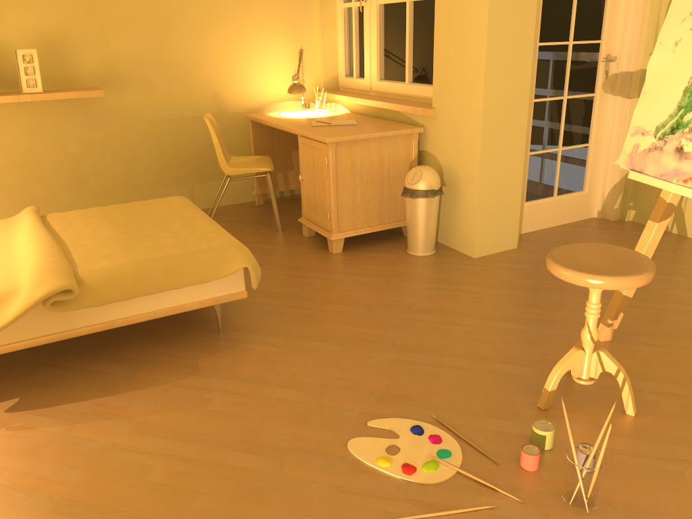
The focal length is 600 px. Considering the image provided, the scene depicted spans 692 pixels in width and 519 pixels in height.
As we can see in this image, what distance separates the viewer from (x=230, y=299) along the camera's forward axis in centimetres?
268

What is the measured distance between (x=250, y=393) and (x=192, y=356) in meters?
0.41

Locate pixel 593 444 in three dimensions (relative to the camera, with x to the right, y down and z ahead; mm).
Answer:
(815, 608, 1972)

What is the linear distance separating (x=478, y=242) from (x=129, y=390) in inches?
84.3

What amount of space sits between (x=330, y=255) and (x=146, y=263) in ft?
4.74

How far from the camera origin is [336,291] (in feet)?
10.4

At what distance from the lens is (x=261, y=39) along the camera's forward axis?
4.59 m

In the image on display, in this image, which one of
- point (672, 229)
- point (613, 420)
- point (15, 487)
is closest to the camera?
point (15, 487)

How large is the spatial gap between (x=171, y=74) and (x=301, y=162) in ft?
4.29

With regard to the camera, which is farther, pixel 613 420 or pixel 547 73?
pixel 547 73

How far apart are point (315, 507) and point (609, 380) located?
1276mm

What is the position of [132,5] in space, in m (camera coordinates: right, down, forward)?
(-1.46, -1.74, 4.09)

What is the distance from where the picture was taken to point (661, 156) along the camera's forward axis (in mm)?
2279

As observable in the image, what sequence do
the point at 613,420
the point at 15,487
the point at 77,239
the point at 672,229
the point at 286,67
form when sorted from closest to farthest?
the point at 15,487 < the point at 613,420 < the point at 77,239 < the point at 672,229 < the point at 286,67

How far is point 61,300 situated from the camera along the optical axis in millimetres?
2267

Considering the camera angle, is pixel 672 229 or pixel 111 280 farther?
pixel 672 229

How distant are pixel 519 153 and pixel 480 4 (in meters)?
0.86

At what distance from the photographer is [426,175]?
3494mm

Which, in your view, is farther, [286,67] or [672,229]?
[286,67]

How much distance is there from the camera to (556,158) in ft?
13.0

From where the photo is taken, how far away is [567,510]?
171 cm

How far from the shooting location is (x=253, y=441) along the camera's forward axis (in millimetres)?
2028

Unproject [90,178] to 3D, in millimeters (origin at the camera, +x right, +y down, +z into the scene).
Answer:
(-1830, -579, 4298)
